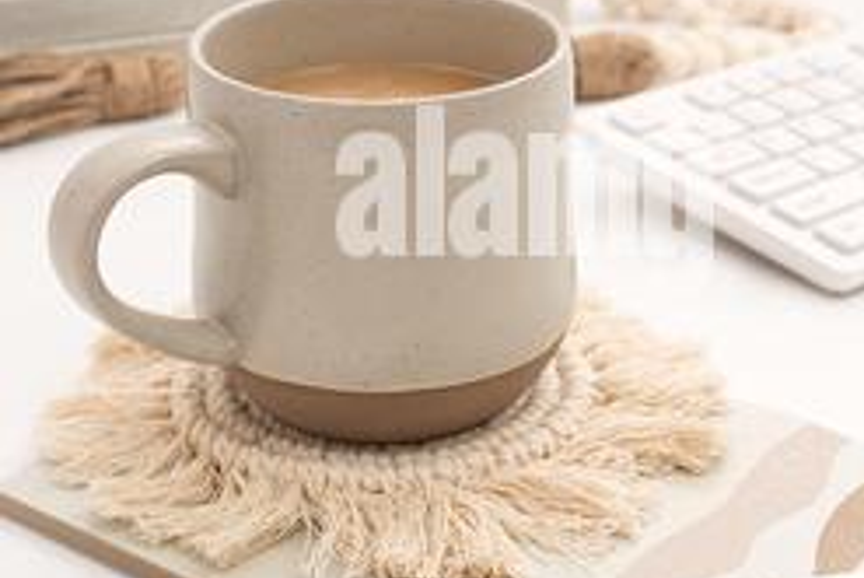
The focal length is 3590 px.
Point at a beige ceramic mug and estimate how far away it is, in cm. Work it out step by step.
Location: (358, 211)
Opposite edges: (57, 260), (564, 180)
Span in the image = sqrt((564 - 57)^2 + (260 - 180)^2) = 513 px
Actual span: about 13.1 cm
Distance = focal length * actual span / span in the image = 3590 * 13.1 / 513 = 91.7 cm
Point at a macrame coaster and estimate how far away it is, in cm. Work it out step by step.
Location: (390, 499)
Opposite edges: (61, 478), (718, 450)
Span in the image = sqrt((718 - 61)^2 + (478 - 450)^2) = 658 px
Actual span: about 17.2 cm
Distance = focal length * actual span / span in the image = 3590 * 17.2 / 658 = 93.8 cm
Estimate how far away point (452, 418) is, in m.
0.937
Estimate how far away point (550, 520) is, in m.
0.925
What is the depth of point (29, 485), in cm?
94.9
